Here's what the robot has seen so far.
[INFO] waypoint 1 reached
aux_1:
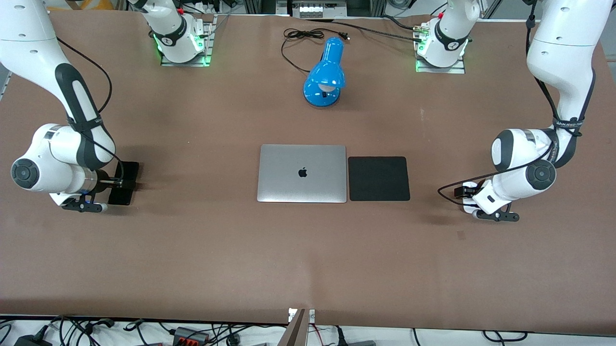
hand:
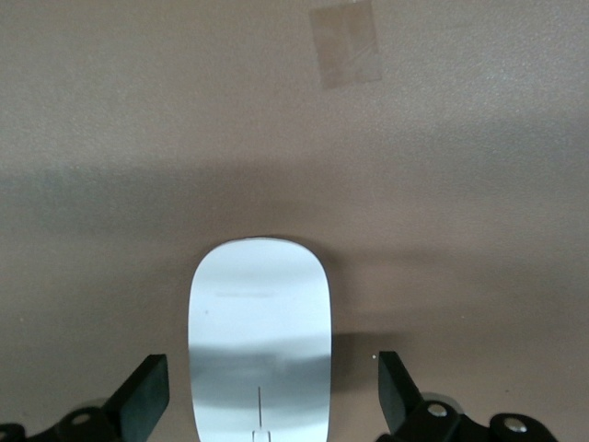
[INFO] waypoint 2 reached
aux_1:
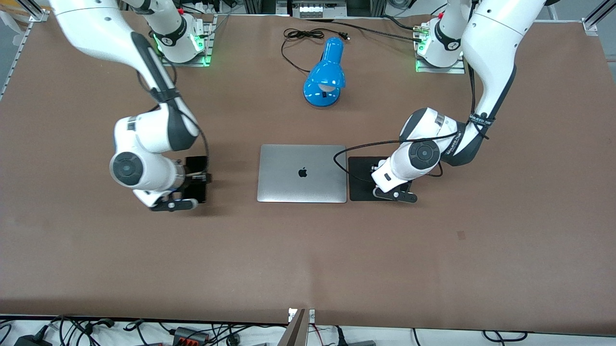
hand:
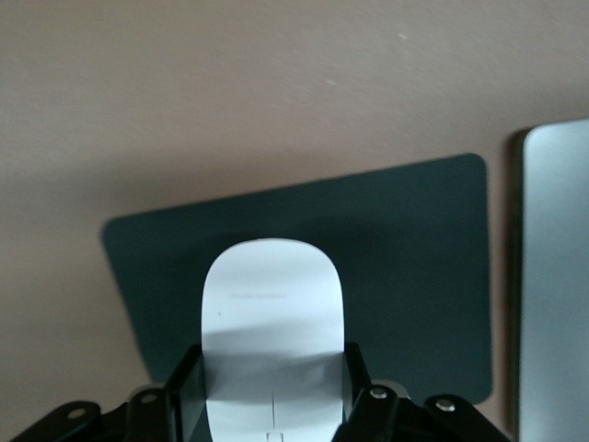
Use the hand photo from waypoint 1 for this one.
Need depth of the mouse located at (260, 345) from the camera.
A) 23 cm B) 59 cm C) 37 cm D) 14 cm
D
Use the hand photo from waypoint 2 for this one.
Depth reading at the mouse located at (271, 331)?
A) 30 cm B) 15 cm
B
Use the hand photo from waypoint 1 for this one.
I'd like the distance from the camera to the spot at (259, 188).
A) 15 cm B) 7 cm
A
